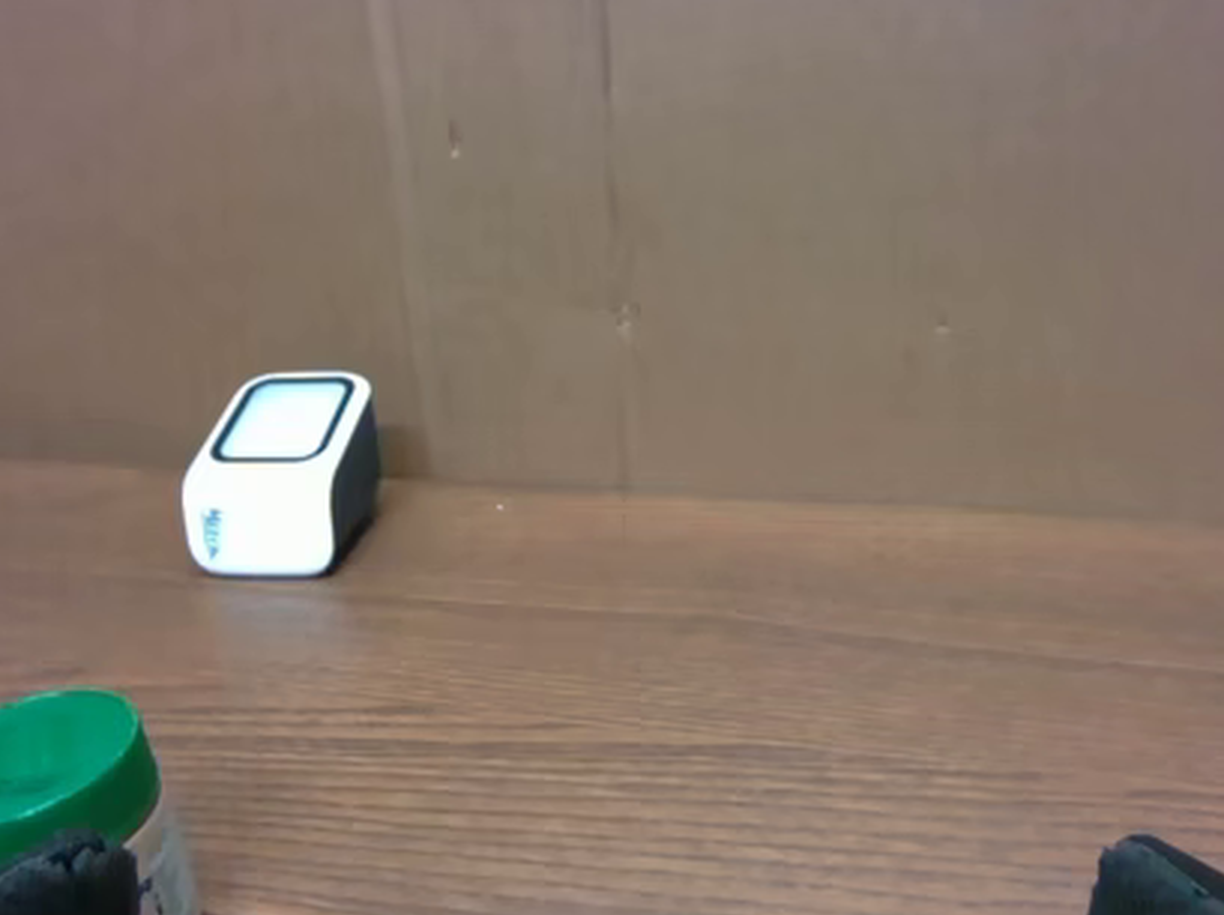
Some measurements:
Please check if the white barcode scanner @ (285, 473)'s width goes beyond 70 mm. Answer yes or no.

yes

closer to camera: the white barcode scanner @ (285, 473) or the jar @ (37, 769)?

jar

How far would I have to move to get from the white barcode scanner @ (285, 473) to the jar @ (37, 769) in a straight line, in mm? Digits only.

289

